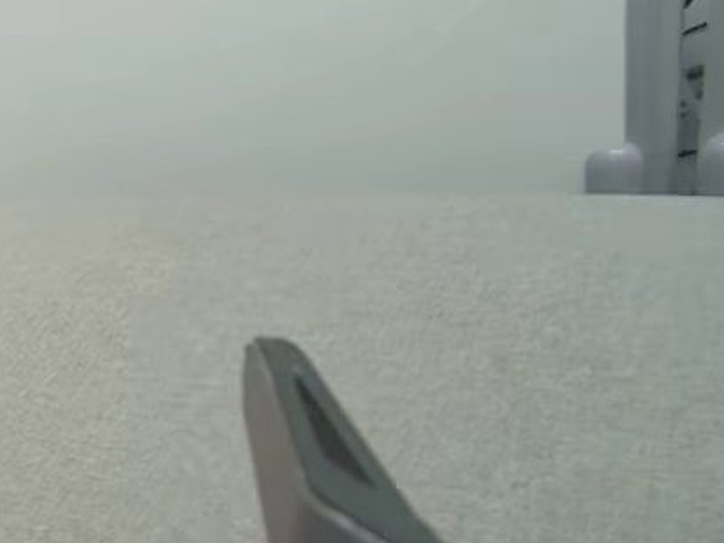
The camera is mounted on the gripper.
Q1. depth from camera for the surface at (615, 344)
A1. I'd estimate 0.361 meters.

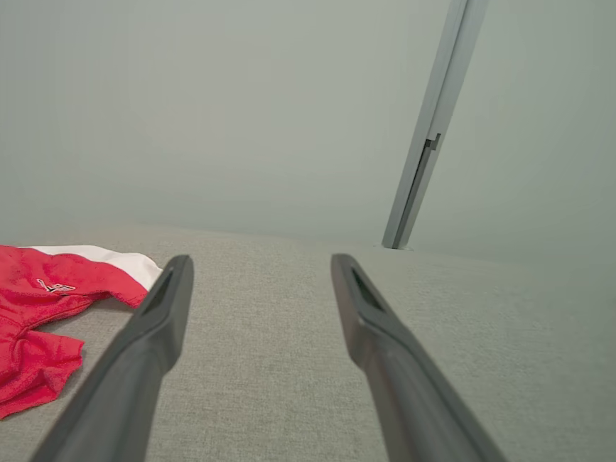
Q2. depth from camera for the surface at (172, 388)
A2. I'd estimate 0.230 meters.

